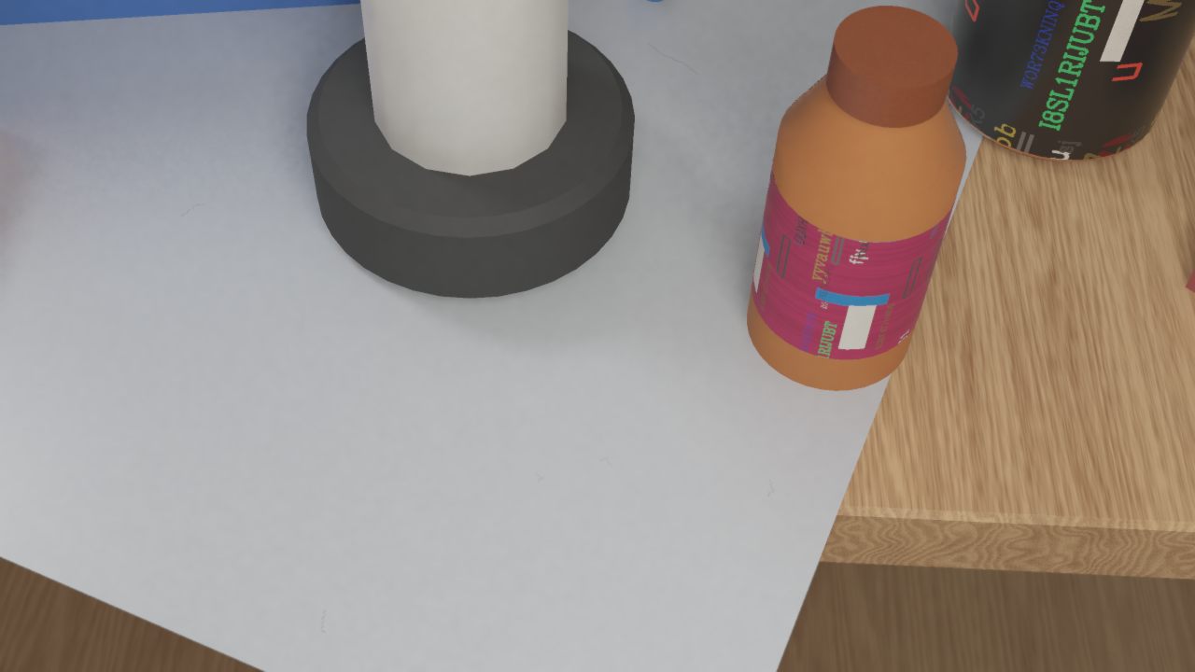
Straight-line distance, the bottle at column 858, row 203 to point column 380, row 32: 137 millimeters.
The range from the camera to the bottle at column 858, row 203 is 377 millimeters.
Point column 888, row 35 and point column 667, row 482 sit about 133 millimeters from each other.
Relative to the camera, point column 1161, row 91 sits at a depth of 480 millimeters.
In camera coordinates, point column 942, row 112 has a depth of 375 millimeters.
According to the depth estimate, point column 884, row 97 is 360 millimeters from the camera.
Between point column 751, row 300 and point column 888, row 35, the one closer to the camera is point column 888, row 35.
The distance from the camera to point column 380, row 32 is 408 millimeters.
